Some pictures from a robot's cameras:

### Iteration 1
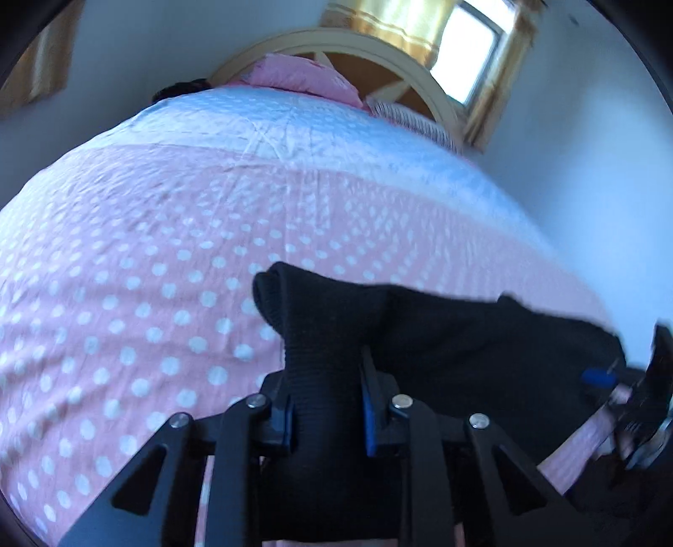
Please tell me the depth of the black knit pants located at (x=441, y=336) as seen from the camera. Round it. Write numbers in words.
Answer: Sixteen centimetres.
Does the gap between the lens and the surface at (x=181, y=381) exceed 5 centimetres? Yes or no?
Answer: Yes.
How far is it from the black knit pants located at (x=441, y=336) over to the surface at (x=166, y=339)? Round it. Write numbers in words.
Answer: Seventeen centimetres.
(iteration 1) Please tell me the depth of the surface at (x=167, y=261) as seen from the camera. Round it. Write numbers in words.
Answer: Fourteen centimetres.

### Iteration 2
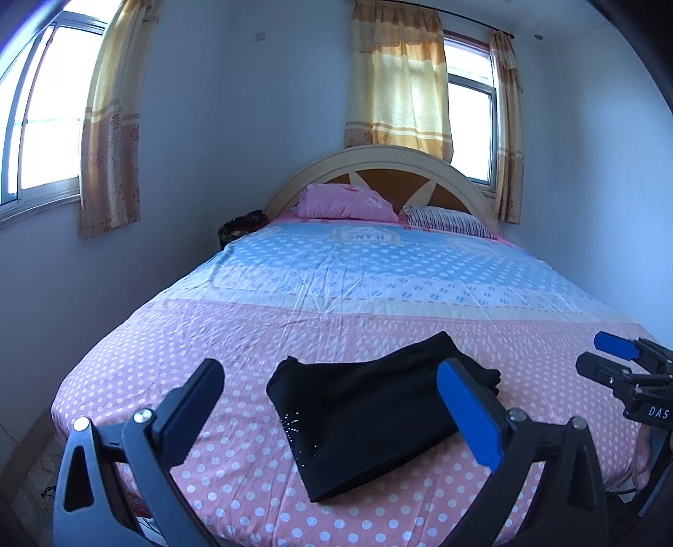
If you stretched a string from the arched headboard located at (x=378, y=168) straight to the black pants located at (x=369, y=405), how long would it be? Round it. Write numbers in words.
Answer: One hundred eighty-one centimetres.
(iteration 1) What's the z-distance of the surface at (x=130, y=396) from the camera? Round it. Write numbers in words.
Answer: Eight centimetres.
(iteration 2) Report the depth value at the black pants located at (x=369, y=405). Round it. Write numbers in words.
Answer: Twenty-seven centimetres.
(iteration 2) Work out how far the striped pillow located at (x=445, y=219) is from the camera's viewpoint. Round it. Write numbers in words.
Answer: One hundred fifty-five centimetres.
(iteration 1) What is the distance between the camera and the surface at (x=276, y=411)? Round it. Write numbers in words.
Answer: Eight centimetres.
